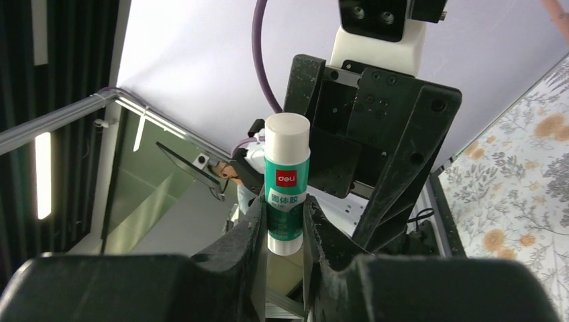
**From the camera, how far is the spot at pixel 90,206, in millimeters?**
~3599 mm.

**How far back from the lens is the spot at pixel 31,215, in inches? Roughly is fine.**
~106 in.

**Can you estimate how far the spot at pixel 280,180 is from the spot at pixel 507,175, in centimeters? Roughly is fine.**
~57 cm.

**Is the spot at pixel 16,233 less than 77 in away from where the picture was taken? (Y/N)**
N.

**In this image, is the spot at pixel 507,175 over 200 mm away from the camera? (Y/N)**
Y.

